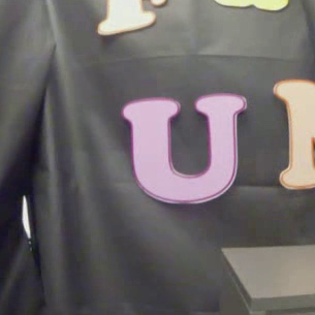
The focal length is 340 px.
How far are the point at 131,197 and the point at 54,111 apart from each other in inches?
10.93

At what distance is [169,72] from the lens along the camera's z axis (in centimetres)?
71.1

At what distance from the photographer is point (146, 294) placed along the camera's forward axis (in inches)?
25.88

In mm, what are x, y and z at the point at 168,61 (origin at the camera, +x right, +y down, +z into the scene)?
(21, -242, 714)

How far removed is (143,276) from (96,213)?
0.181m

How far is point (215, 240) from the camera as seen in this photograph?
2.181 feet

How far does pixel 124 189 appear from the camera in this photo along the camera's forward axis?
0.689 m

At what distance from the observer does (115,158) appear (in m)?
0.699

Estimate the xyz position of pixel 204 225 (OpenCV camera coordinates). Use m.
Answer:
(0.094, 0.158, 0.670)

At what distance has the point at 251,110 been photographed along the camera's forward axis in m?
0.688

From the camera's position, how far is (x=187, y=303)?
2.110 feet

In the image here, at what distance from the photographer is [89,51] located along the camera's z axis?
2.418 ft

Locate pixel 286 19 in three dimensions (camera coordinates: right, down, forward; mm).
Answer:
(309, -412, 743)

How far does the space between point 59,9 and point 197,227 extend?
69.9 centimetres

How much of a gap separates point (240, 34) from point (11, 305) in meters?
0.857

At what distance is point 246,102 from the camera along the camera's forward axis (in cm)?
69.1

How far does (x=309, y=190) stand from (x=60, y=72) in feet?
2.031

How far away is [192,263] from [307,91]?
49.8 centimetres
